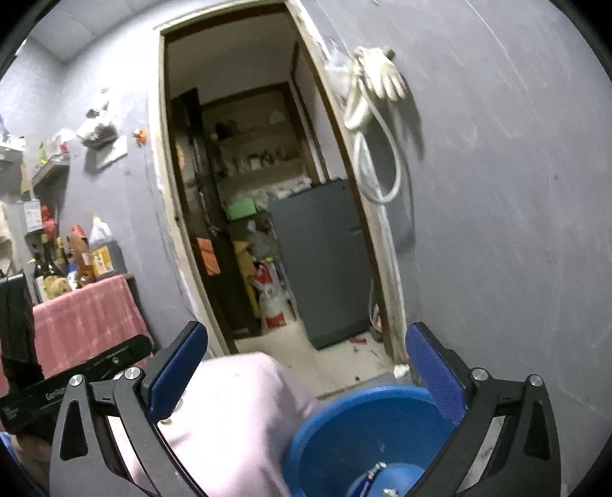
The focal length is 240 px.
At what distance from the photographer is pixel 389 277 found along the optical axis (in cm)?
87.0

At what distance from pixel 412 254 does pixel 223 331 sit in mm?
820

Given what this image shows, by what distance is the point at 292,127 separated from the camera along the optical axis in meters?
1.97

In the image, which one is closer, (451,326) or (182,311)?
(451,326)

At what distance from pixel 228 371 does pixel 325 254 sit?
2.880ft

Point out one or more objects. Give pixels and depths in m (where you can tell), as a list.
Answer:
- grey fridge (325, 260): 1.204 m
- white hose (397, 157): 0.697 m
- pink cover (237, 413): 0.262 m
- doorway (268, 191): 2.041 m
- red cloth (83, 317)

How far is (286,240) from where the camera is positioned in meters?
1.16

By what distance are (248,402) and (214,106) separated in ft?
7.76

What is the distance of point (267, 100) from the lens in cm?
195.1

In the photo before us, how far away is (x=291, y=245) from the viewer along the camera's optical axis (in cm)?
116.6

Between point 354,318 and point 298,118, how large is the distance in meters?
1.75

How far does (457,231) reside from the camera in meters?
0.58

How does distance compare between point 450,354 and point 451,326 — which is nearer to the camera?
point 450,354

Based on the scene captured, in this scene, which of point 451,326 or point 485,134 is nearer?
point 485,134

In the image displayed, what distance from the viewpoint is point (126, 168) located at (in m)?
0.69

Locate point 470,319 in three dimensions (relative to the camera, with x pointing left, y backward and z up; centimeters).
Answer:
(-51.1, -57.5, -21.4)

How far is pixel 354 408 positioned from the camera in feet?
1.14

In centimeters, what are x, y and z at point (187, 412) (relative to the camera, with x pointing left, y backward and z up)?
(18.6, -27.0, -25.7)
